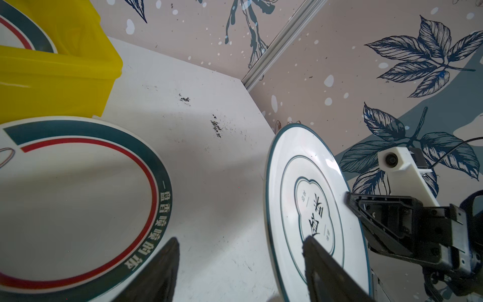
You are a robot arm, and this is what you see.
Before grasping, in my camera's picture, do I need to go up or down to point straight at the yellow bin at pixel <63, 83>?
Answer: up
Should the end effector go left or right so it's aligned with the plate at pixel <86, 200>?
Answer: left
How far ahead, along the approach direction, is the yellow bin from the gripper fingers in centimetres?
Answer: 11.0
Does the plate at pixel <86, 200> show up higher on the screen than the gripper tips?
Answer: yes
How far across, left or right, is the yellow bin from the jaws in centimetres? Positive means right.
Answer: -16.6
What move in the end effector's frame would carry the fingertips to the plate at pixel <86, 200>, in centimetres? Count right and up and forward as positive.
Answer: (-16.5, -4.3, 8.1)
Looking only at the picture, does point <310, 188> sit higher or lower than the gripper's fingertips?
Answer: higher
